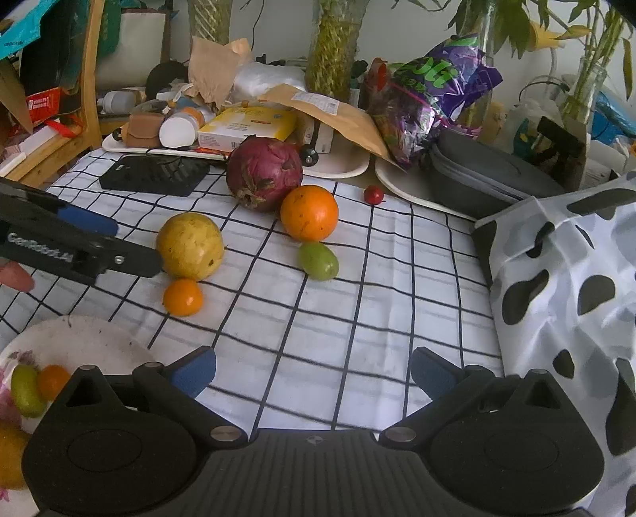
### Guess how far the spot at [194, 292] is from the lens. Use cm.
20.5

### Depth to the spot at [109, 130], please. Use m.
0.674

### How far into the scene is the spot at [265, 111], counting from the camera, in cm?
38.9

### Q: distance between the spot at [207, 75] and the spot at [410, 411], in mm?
474

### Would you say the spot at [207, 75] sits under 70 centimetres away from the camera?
yes

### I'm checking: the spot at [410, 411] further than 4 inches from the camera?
yes

